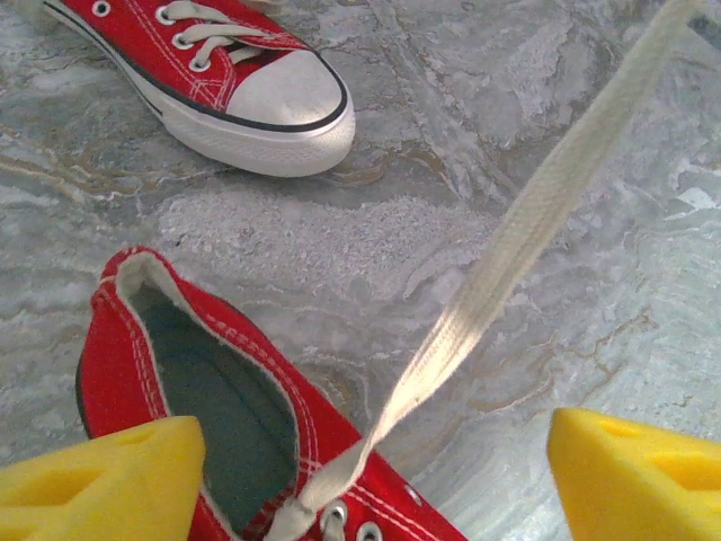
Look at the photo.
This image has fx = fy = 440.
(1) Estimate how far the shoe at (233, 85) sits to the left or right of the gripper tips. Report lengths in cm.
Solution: Left: 6.5 cm.
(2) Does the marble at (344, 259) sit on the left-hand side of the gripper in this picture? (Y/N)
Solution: Y.
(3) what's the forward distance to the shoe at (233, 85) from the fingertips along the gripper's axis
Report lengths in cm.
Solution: 15.2 cm.
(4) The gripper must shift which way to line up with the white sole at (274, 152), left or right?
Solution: Left.
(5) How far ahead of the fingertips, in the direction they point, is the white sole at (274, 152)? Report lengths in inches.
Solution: 5.6 in.
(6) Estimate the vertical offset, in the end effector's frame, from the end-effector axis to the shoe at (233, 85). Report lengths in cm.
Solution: Up: 6.2 cm.
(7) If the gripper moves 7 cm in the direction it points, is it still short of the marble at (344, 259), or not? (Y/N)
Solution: Y.
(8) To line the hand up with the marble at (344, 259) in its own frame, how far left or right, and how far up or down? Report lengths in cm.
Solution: Left: 1.4 cm; down: 2.1 cm.
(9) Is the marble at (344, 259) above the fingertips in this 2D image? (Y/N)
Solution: Y.
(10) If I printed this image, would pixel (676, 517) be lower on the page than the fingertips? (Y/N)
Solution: Y.
